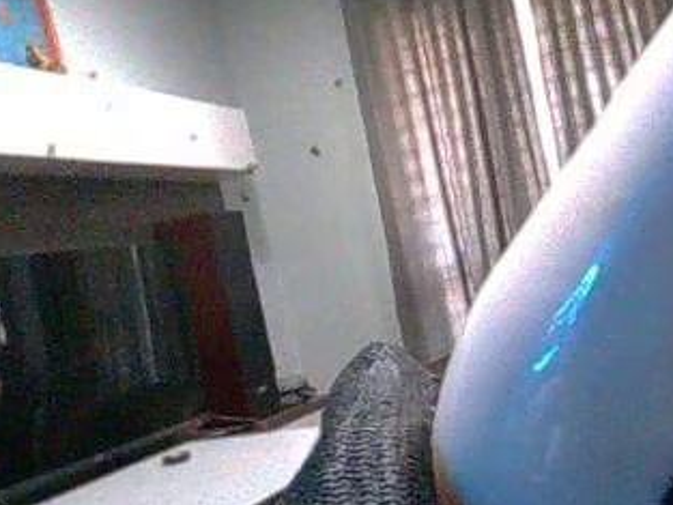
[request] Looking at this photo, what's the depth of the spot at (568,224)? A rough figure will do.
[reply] 0.07 m, roughly.
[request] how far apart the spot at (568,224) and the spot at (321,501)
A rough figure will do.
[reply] 0.03 m or so.
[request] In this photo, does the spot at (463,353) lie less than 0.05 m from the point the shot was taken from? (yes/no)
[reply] no
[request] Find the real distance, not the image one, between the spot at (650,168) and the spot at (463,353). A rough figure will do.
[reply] Best guess: 0.02 m.
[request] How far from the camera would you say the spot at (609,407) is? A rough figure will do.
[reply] About 0.06 m from the camera.
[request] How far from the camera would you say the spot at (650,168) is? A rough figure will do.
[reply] Around 0.07 m.
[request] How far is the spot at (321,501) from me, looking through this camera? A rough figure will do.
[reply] About 0.07 m.
